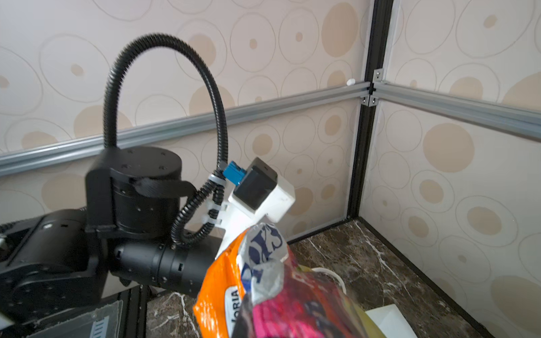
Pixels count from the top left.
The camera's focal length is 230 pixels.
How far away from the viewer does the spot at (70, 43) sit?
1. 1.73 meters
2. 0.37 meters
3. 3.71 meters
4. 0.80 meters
2.
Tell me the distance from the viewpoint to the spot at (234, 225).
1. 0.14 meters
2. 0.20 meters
2.
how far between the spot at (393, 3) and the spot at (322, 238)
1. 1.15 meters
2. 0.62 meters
2.
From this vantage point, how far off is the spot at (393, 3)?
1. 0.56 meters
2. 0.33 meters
1.
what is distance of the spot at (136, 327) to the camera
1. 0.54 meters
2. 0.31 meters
1.
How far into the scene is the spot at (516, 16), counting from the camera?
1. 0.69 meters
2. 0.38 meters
2.
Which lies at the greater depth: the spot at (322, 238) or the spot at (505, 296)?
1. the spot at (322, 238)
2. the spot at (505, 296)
1.
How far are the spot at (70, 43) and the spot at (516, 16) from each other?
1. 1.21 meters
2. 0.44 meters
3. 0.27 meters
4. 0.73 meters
4.
